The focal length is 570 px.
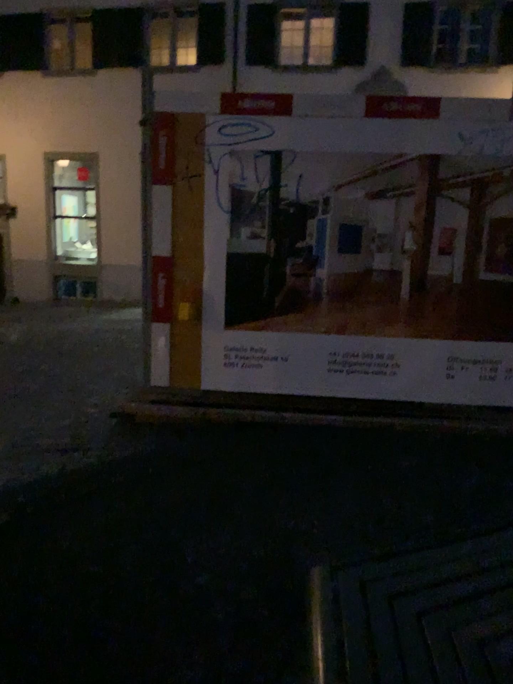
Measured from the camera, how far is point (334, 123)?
3936 millimetres

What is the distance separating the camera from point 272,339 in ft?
13.7

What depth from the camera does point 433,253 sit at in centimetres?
403

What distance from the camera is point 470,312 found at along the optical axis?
4.05 metres

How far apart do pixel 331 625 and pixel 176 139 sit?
3.46 m

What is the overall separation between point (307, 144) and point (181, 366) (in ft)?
6.04

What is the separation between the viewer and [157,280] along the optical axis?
4.21m

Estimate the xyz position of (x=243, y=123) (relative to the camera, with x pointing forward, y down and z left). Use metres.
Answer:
(3.97, -1.48, 0.09)

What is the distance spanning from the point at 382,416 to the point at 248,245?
5.24ft

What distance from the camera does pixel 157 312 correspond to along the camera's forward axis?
4238mm

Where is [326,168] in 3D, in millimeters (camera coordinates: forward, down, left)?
(3988, -1171, -497)

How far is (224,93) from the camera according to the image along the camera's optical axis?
399 cm

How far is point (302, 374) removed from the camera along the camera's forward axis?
167 inches

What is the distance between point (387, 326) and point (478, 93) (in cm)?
169

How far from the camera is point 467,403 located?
421cm

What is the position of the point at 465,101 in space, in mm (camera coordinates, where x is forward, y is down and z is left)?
(3850, -1585, -1426)

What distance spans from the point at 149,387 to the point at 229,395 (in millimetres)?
628

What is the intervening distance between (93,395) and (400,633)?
4034mm
